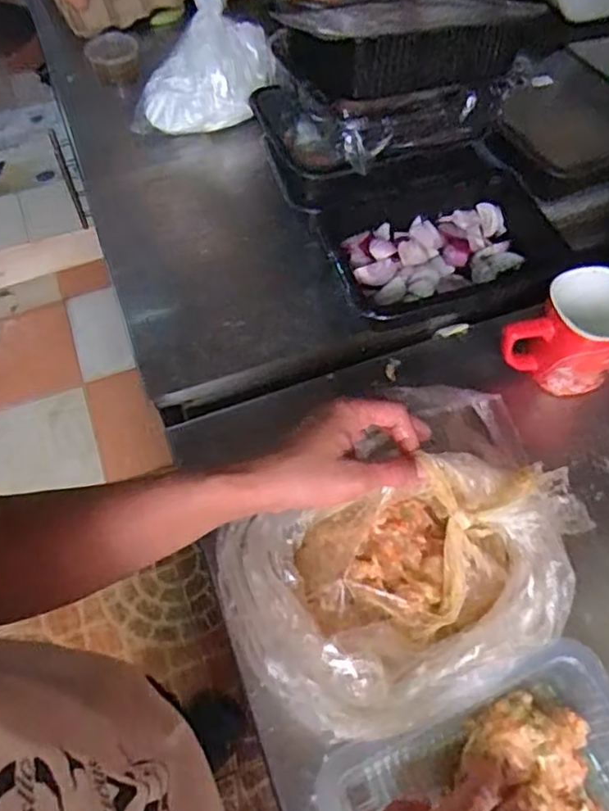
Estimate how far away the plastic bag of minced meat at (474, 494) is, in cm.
41.7
